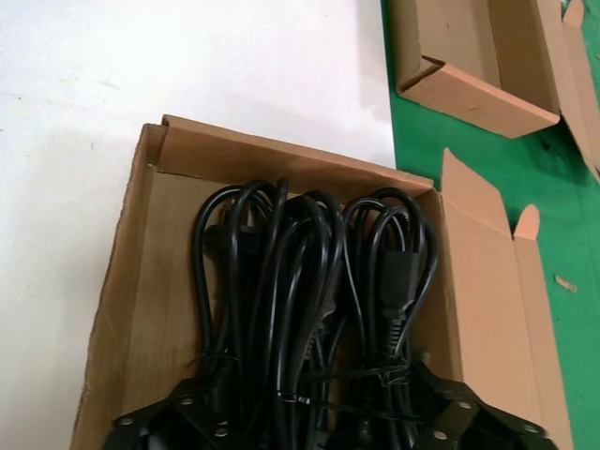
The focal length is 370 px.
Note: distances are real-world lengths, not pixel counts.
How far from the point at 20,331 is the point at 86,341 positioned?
2.9cm

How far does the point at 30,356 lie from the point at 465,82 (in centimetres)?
36.1

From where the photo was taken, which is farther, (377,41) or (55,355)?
(377,41)

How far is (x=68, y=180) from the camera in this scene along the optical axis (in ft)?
0.655

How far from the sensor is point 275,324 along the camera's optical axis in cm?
17.7

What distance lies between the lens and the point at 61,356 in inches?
7.07

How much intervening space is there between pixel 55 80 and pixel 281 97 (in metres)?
0.143

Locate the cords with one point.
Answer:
(309, 281)

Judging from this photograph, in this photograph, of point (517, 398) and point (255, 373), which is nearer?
point (255, 373)

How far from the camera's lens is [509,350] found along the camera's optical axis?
0.978ft

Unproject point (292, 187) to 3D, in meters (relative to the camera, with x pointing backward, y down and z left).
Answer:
(-0.243, -0.027, 0.006)

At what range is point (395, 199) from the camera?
9.33 inches

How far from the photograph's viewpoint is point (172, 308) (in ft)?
0.670

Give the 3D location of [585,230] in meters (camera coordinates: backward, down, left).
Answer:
(-0.450, 0.003, -0.351)

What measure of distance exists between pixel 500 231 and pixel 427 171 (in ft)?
0.299

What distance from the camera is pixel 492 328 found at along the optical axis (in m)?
0.278

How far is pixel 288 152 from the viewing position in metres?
0.203

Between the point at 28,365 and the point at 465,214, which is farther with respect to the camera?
the point at 465,214
